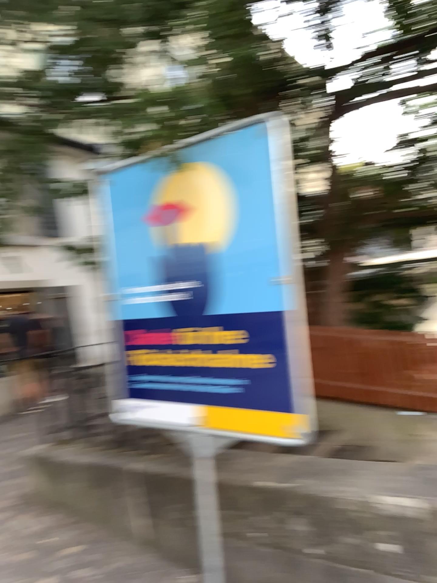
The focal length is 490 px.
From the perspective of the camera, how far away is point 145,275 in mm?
2303

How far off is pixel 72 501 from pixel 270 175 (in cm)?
316

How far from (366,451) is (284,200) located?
5.00ft

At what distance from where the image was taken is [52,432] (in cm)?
422

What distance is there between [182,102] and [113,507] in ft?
9.29

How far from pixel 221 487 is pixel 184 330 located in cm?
110

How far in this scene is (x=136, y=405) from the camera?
2.38 metres

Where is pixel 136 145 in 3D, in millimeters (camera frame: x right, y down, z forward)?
(-417, -725, 2451)

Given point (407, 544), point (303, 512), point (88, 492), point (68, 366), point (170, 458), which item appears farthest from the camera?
point (68, 366)

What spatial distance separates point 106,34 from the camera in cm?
304

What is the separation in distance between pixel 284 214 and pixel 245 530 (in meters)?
1.79

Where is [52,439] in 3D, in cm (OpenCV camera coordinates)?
(-145, 130, 422)

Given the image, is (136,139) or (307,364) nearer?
(307,364)

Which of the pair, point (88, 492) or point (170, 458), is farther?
point (88, 492)

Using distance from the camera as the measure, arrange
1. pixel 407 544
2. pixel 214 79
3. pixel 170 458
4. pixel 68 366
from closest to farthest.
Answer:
pixel 214 79
pixel 407 544
pixel 170 458
pixel 68 366

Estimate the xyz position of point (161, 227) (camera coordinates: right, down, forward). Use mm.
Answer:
(-264, -284, 2225)

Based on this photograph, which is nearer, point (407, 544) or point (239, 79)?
point (239, 79)

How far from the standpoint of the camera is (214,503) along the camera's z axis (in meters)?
2.79

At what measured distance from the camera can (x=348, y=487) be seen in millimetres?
2240

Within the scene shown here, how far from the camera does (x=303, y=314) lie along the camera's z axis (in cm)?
185

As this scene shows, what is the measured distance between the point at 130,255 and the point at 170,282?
0.29 metres

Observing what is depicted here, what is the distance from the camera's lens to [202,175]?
6.78 ft

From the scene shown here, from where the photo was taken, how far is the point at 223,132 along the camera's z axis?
1942 mm
